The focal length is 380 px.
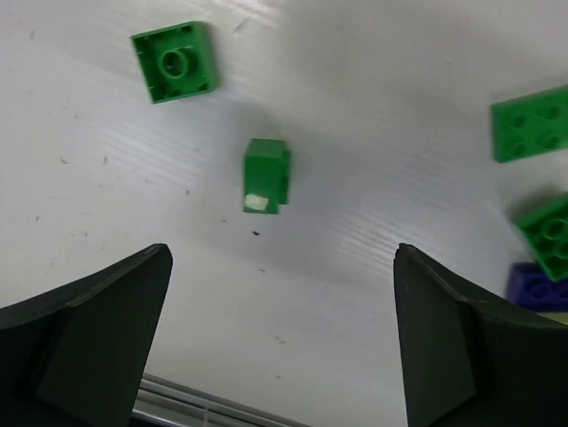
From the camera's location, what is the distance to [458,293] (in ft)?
0.30

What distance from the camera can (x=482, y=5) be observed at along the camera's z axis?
0.18 metres

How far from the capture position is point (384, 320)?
26.8cm

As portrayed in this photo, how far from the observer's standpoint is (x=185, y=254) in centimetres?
25.2

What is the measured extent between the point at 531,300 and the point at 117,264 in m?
0.24

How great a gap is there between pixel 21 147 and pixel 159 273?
15.2cm

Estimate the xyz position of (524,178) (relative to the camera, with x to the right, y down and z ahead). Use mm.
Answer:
(139, -20, 216)

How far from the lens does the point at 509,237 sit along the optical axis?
0.23 metres

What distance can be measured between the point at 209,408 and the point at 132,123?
24.9cm

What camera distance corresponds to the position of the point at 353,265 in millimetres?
248

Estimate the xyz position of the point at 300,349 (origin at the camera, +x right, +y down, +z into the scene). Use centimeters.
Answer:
(1.3, 10.3, 28.5)

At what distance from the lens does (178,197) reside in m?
0.23

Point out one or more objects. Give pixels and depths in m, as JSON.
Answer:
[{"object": "upturned green brick", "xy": [174, 62], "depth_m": 0.182}, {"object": "table", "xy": [379, 37], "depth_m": 0.187}, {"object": "small green brick", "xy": [266, 176], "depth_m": 0.191}]

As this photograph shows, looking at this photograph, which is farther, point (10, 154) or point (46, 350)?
point (10, 154)

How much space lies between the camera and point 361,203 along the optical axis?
0.749 feet

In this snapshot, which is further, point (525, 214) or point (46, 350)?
point (525, 214)

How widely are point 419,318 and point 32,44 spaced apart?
0.23 meters

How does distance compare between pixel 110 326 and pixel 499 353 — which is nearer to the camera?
pixel 499 353
